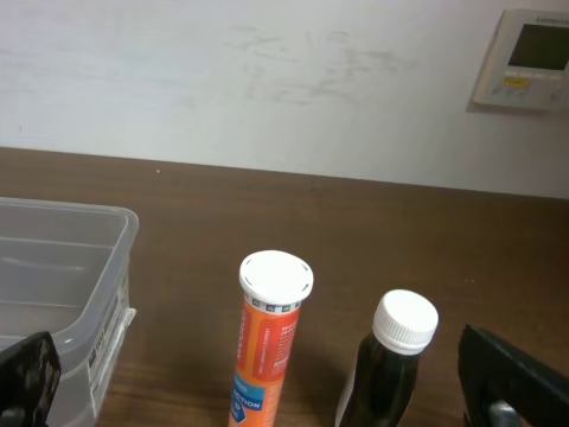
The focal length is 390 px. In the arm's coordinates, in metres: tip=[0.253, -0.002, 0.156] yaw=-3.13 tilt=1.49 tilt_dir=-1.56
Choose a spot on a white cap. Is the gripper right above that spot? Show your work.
White cap: at (406, 320)
Going straight down, the gripper lands: below the image
Offset right in the image ≈ 0.084 m
Offset up in the image ≈ 0.073 m
Image right, in the arm's axes = (cos(yaw), sin(yaw)) = (cos(-3.13), sin(-3.13)) = (-1.000, -0.012)
Image up, in the arm's axes = (-sin(yaw), cos(yaw)) = (0.012, -1.000)
Move = offset right * image right + offset up * image up = 0.084 * (-1.000, -0.012) + 0.073 * (0.012, -1.000) = (-0.083, -0.074) m
Goal = tip + move = (0.253, -0.002) + (-0.083, -0.074) = (0.170, -0.076) m
Distance to move = sqrt((-0.083)^2 + (-0.074)^2) = 0.111 m
Lined up (within 0.02 m)? 0.111 >= 0.02, so no
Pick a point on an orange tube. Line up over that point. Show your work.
Orange tube: at (268, 338)
Going straight down, the gripper lands: below the image
Offset right in the image ≈ 0.017 m
Offset up in the image ≈ 0.059 m
Image right, in the arm's axes = (cos(yaw), sin(yaw)) = (cos(-3.13), sin(-3.13)) = (-1.000, -0.012)
Image up, in the arm's axes = (-sin(yaw), cos(yaw)) = (0.012, -1.000)
Move = offset right * image right + offset up * image up = 0.017 * (-1.000, -0.012) + 0.059 * (0.012, -1.000) = (-0.016, -0.059) m
Goal = tip + move = (0.253, -0.002) + (-0.016, -0.059) = (0.237, -0.061) m
Distance to move = sqrt((-0.016)^2 + (-0.059)^2) = 0.061 m
Lined up before moving (within 0.02 m)? 0.061 >= 0.02, so no
